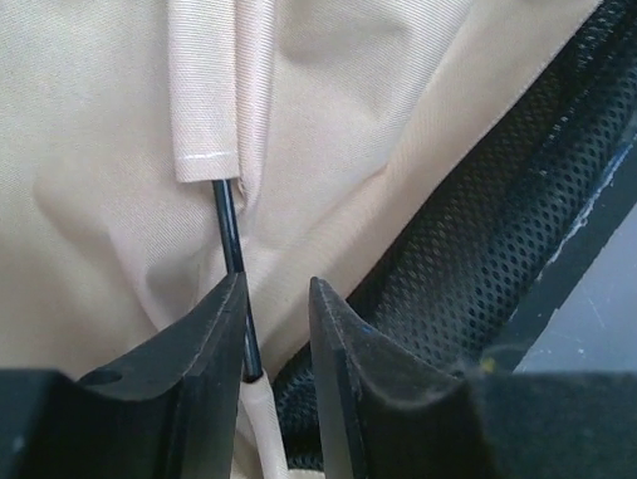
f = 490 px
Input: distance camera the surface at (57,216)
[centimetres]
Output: 17 centimetres.
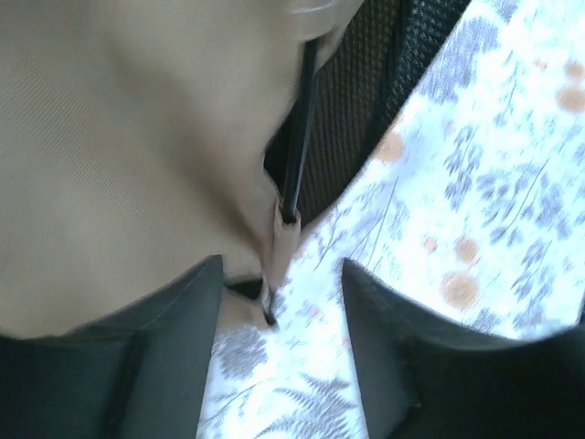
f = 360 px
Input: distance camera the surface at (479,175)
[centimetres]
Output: 38 centimetres.
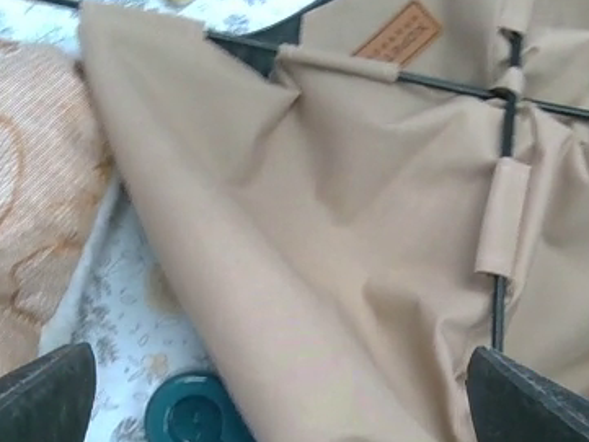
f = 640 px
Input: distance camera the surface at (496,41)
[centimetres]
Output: 40 centimetres.
